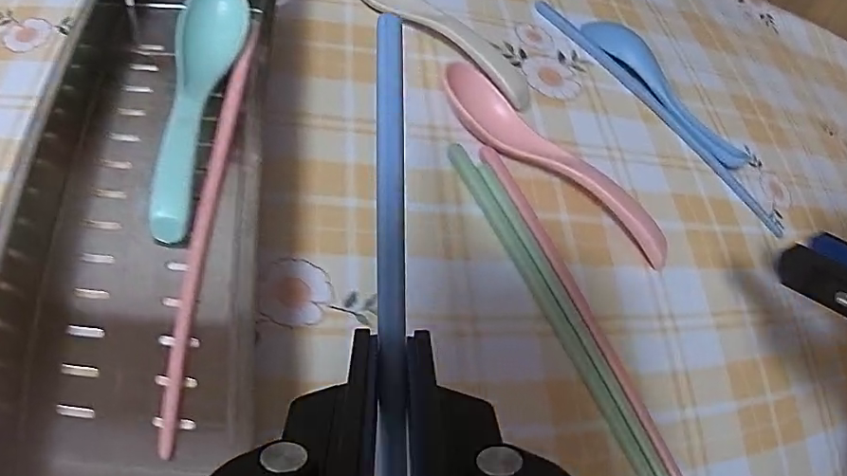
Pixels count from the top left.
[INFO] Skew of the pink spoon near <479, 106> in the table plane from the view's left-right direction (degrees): 42
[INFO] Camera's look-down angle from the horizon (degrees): 55
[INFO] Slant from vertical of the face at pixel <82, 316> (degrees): 89
